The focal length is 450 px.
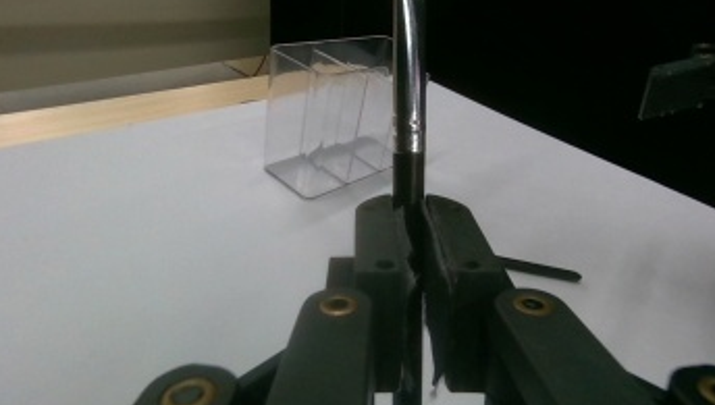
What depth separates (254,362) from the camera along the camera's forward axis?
223 millimetres

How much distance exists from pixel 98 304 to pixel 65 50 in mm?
1388

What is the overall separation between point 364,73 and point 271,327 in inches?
7.05

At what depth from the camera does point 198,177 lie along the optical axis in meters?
0.35

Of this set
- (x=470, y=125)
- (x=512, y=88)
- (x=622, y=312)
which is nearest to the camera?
(x=622, y=312)

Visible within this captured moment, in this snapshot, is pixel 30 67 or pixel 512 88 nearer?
pixel 512 88

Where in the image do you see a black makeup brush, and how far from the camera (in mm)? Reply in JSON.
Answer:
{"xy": [406, 82], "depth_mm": 88}

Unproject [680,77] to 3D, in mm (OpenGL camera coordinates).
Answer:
(153, 59, -209)

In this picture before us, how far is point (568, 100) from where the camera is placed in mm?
811

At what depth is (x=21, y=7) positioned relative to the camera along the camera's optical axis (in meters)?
1.20

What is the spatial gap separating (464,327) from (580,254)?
0.32 metres

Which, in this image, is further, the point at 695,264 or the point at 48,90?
the point at 48,90

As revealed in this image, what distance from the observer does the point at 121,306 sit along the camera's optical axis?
237mm

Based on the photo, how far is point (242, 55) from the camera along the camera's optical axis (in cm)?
174.0

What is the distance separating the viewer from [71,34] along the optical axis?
1.31 metres

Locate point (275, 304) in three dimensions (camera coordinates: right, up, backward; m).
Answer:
(-0.046, -0.058, -0.257)

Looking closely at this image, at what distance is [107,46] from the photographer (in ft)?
4.57

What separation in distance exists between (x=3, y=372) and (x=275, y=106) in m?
0.22

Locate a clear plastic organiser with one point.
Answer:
(331, 113)
